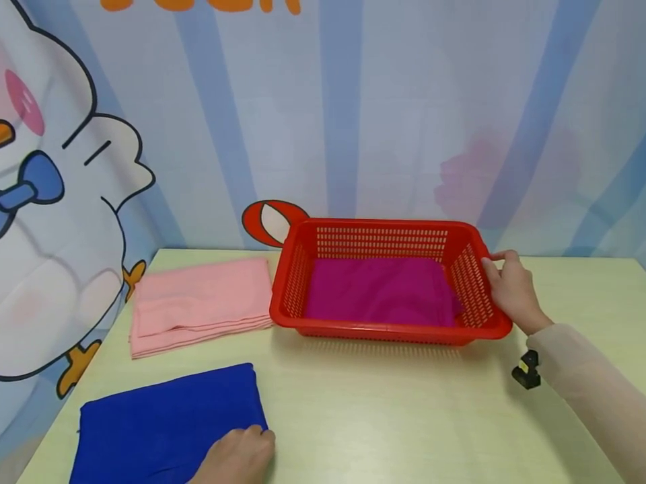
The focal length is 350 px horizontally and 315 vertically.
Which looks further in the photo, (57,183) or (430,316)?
(430,316)

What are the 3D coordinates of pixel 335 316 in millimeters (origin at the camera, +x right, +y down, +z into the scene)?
(21, 138, 586)

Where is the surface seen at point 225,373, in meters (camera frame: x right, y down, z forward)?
(-0.146, 0.219, 0.522)

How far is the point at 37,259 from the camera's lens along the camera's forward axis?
44.3cm

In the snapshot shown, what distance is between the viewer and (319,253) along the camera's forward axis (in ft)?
2.272

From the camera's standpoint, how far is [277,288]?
21.62 inches

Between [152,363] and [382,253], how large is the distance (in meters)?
0.459

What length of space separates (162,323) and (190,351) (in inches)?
3.06

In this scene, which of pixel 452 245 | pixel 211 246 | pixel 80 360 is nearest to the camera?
pixel 80 360

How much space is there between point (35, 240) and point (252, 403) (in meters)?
0.378

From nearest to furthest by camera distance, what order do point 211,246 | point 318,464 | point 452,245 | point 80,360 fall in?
point 318,464, point 80,360, point 452,245, point 211,246

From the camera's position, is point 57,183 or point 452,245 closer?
point 57,183

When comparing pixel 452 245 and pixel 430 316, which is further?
pixel 452 245

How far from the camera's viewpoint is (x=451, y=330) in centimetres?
50.3

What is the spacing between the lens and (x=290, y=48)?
1.510ft

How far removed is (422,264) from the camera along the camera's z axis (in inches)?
26.28

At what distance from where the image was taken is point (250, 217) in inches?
27.20

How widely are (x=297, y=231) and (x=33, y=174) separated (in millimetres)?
390

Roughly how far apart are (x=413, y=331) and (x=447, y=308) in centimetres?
12.0

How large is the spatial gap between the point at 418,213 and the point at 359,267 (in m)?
0.160

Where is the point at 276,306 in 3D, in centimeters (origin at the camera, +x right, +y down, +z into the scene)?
(-7.1, 10.7, 52.4)

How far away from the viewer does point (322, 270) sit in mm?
657

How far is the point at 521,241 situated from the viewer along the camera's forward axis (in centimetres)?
70.3
